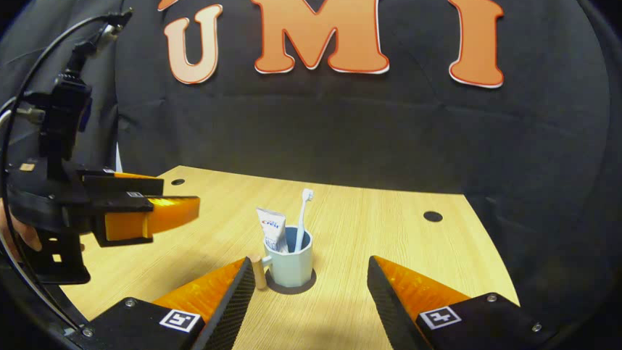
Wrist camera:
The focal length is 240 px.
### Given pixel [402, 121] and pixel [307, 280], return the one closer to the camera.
The closer one is pixel [307, 280].

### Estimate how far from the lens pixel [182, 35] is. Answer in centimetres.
56.5 centimetres from the camera.

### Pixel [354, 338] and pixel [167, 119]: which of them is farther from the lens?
Pixel [167, 119].

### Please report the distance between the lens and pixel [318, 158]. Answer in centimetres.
Depth: 65.9 centimetres.

